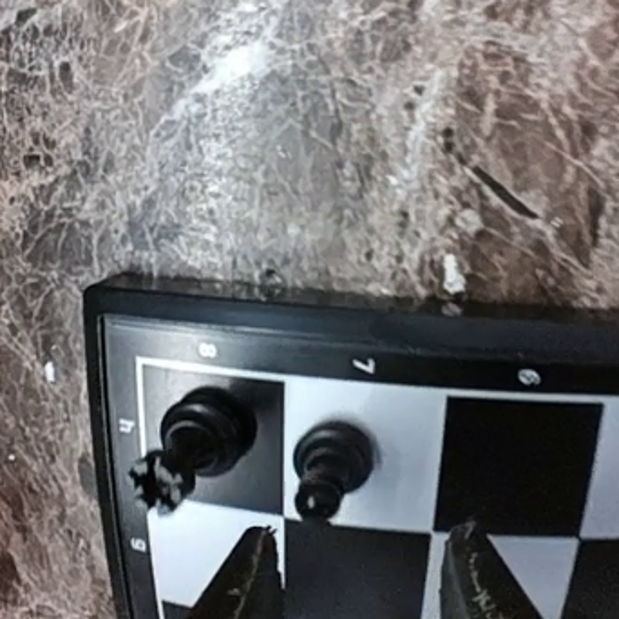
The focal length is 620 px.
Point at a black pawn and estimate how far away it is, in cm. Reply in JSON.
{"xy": [333, 451], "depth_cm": 11.1}
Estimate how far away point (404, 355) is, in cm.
11.6
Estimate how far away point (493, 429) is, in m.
0.12
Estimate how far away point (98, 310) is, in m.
0.12
